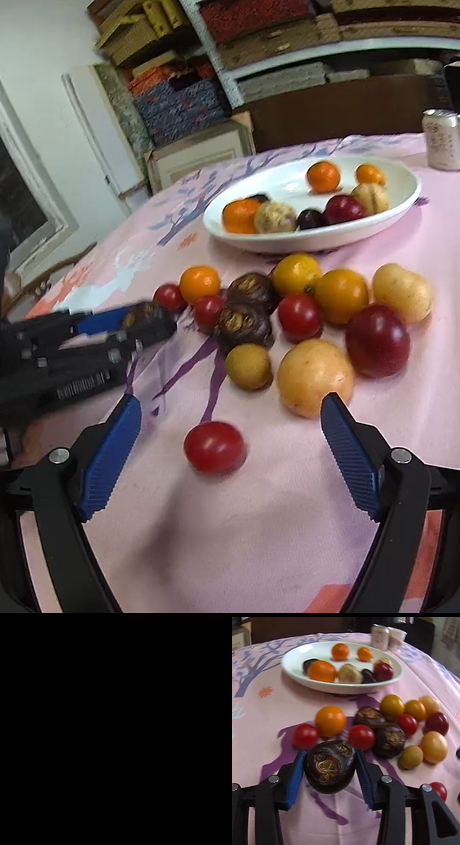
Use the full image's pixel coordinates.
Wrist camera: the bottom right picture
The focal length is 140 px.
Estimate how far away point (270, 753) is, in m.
0.152
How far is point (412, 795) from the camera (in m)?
0.064
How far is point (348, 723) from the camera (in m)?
0.188
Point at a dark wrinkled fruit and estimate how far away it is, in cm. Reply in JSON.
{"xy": [330, 766], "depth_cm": 10.2}
